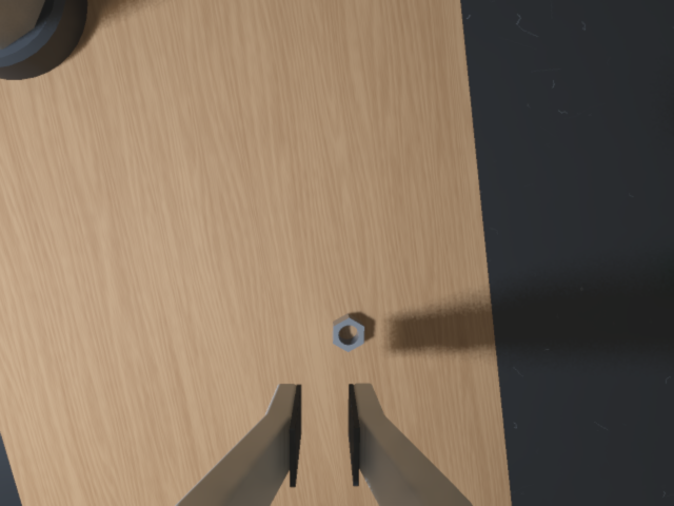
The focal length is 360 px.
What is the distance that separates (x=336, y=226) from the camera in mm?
224

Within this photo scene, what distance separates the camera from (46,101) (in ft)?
0.677

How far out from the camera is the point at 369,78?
0.214 m

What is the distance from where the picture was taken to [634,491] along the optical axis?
258 millimetres

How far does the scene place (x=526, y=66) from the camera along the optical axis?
218 millimetres

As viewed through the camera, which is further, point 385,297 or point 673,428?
point 673,428

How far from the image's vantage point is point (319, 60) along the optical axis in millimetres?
211

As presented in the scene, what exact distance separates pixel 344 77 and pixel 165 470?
27.7 centimetres

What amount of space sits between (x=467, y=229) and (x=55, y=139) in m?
0.254

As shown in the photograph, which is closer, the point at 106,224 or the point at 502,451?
the point at 106,224

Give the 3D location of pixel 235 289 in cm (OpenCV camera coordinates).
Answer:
(-6.4, 2.3, 22.5)

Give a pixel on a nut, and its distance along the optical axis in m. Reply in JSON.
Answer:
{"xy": [352, 341], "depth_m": 0.228}

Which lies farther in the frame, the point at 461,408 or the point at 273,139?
the point at 461,408

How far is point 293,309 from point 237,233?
0.059 m

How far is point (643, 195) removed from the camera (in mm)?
232

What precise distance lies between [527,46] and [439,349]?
19.6 cm

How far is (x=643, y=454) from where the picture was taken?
255 mm

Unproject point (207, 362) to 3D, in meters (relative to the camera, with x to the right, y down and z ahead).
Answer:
(-0.083, 0.070, 0.230)
